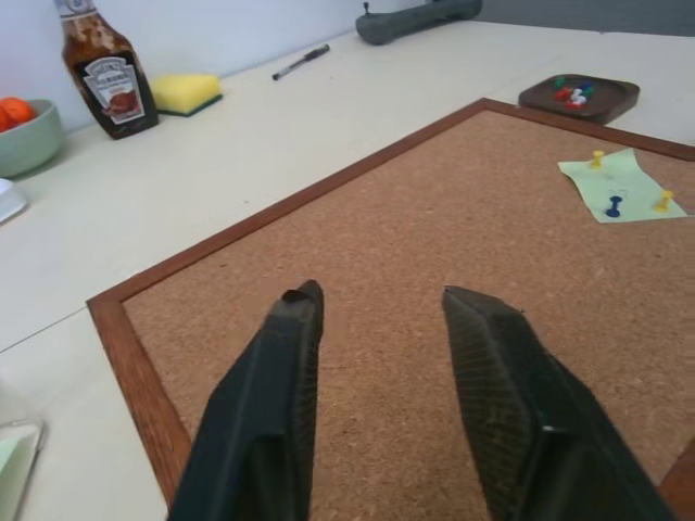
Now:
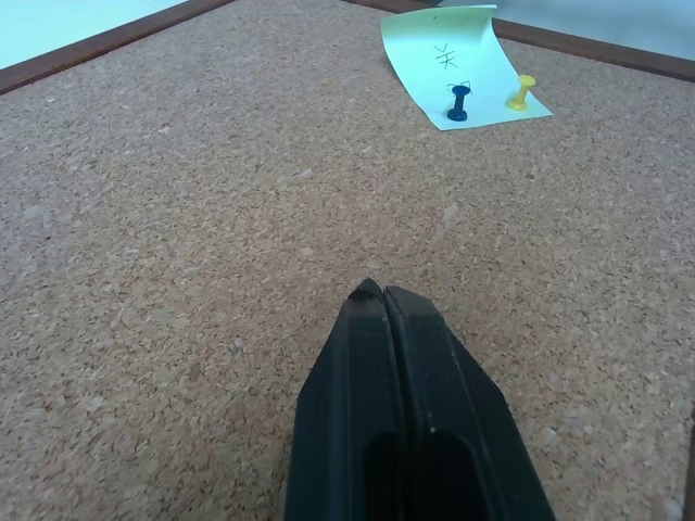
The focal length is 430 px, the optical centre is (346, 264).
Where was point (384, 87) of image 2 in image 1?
[563, 191]
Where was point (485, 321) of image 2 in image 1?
[612, 329]
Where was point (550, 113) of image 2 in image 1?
[685, 215]
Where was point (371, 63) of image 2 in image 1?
[555, 173]
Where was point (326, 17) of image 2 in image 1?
[523, 137]
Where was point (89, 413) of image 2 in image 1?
[417, 337]
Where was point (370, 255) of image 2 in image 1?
[548, 290]
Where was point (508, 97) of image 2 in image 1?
[654, 203]
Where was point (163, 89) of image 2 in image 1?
[424, 187]
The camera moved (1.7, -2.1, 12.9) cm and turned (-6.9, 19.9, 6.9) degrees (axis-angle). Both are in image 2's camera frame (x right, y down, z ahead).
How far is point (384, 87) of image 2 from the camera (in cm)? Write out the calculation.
Same point in image 1: (563, 191)
Lens distortion: small
Without the rotation = (563, 191) rotated by (6.9, -19.9, -6.9) degrees = (389, 131)
Shift in y = 131 - 87 = 44 px
Pixels from centre = 131 - 264 = -133 px
Depth = (focal length * move down - pixels from centre * move ahead) / shift = (430 * (-2.1) - (-133) * 12.9) / 44 = (-903 - (-1715.7)) / 44 = 812.7 / 44 = 18.5 cm
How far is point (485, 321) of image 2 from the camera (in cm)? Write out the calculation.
Same point in image 1: (612, 329)
Lens distortion: small
Without the rotation = (612, 329) rotated by (6.9, -19.9, -6.9) degrees = (437, 252)
Shift in y = 252 - 321 = -69 px
Pixels from centre = 252 - 264 = -12 px
Depth = (focal length * move down - pixels from centre * move ahead) / shift = (430 * (-2.1) - (-12) * 12.9) / (-69) = (-903 - (-154.8)) / (-69) = -748.2 / (-69) = 10.8 cm
